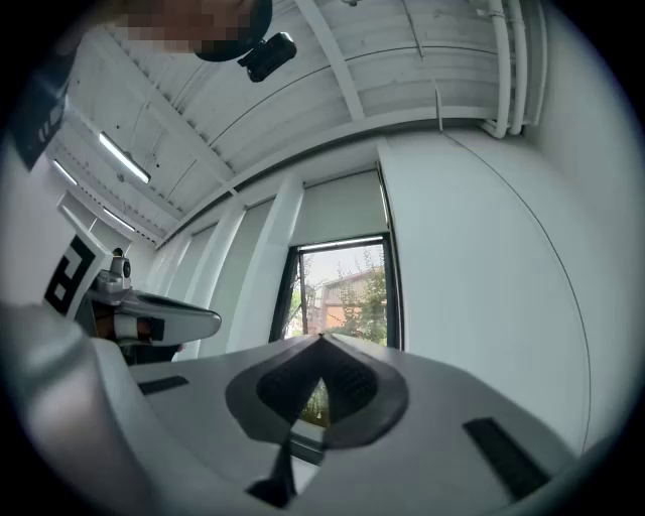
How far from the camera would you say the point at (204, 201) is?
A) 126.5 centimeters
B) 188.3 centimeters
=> B)
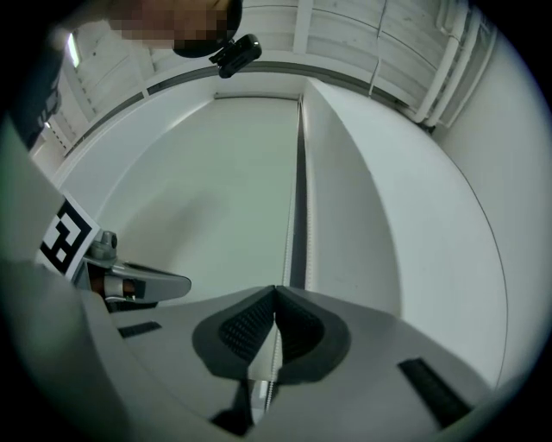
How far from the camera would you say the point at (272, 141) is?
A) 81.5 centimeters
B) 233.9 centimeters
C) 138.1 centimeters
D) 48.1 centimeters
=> D)
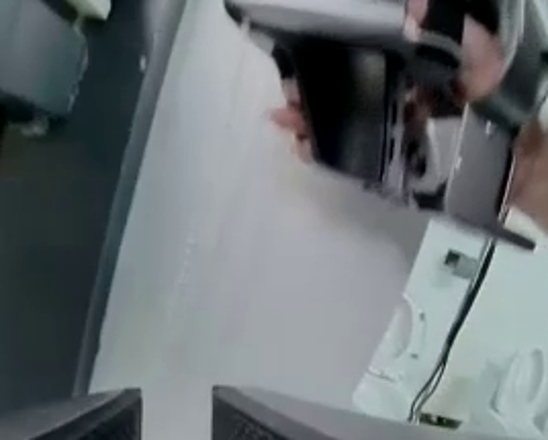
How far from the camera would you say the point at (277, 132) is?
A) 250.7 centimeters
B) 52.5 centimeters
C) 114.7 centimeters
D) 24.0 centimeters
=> D)
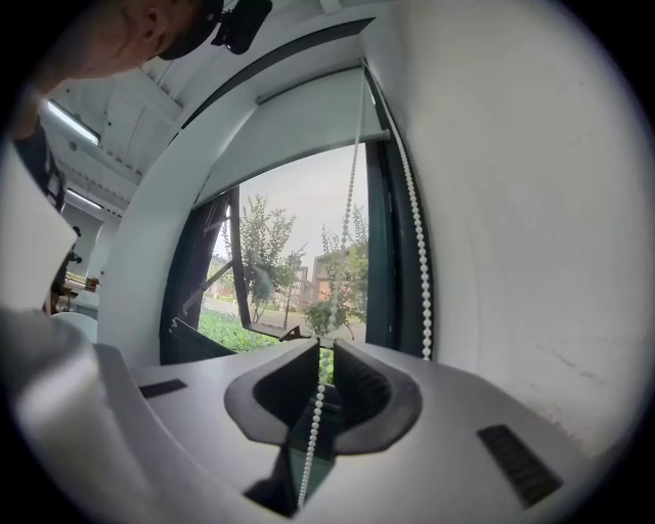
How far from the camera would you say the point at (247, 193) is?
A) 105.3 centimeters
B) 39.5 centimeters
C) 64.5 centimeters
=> C)
